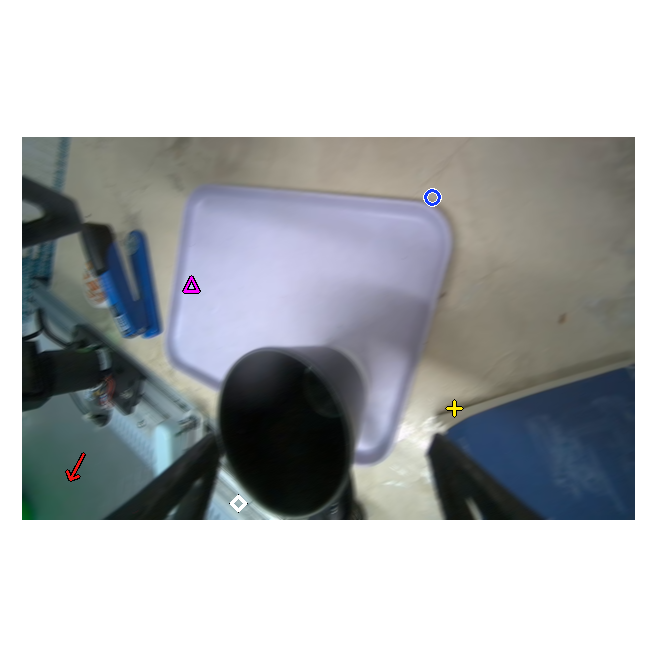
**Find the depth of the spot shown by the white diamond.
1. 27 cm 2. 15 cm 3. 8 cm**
1. 27 cm

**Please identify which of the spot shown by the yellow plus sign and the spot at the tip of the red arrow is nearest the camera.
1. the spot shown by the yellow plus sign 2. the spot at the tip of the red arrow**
1. the spot shown by the yellow plus sign

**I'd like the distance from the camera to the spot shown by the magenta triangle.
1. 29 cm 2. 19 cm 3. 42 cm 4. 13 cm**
1. 29 cm

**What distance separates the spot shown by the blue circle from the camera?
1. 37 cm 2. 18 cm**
2. 18 cm

